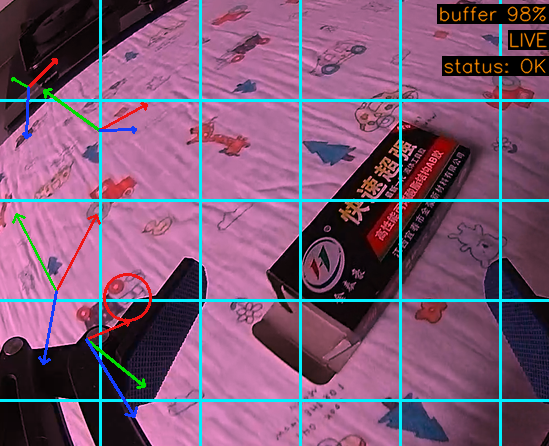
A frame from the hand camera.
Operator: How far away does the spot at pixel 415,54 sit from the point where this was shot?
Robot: 0.224 metres
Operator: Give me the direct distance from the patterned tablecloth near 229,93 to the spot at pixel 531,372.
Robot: 0.252 metres
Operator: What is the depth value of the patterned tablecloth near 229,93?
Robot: 0.251 metres
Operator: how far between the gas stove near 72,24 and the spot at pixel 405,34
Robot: 0.589 metres
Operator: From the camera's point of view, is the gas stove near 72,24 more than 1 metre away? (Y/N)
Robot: N
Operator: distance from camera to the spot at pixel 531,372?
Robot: 0.067 metres
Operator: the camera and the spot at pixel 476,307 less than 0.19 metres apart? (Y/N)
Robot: Y
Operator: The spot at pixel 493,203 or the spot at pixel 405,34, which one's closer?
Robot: the spot at pixel 493,203
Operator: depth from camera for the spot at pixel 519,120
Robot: 0.171 metres
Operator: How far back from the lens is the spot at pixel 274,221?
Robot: 0.186 metres
